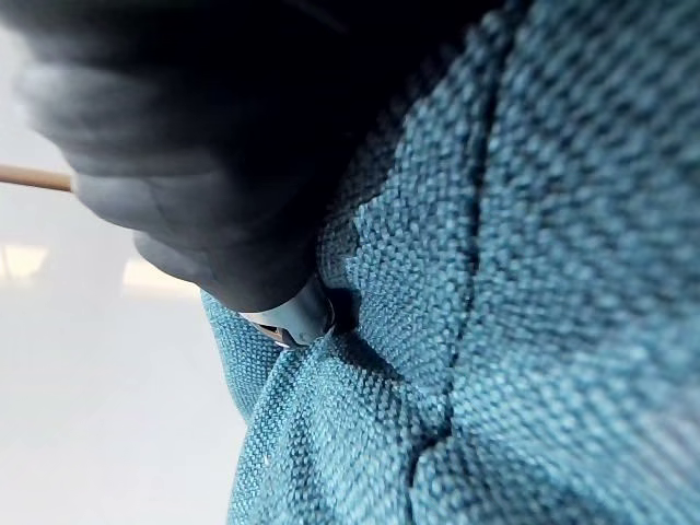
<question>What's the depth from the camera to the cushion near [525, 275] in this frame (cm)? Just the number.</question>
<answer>3.6</answer>
